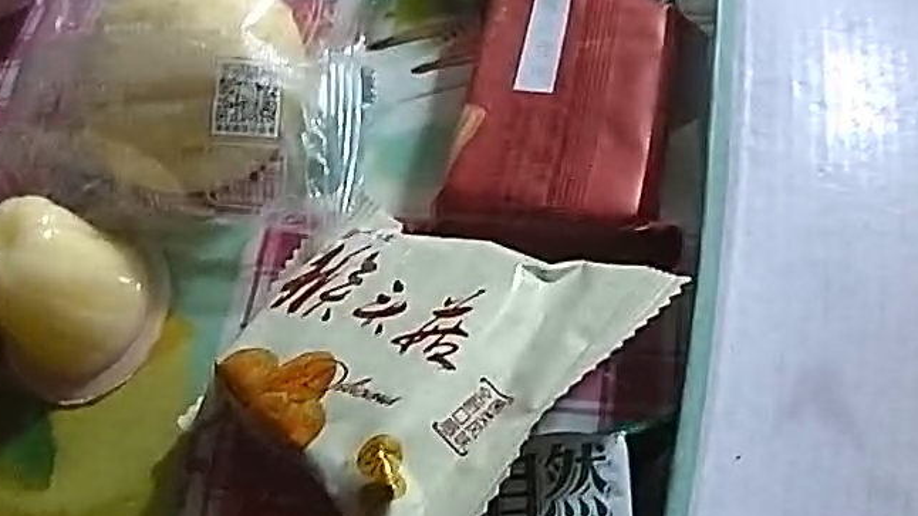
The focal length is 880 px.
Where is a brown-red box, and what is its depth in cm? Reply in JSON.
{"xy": [564, 101], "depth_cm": 16.8}
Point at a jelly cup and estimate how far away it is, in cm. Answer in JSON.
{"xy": [67, 314], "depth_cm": 18.7}
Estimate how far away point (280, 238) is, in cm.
20.4
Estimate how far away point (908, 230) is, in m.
0.158
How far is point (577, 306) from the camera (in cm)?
14.2
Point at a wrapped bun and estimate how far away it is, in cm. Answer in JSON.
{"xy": [188, 73], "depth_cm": 18.4}
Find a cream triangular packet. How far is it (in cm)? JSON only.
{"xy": [429, 371], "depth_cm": 13.9}
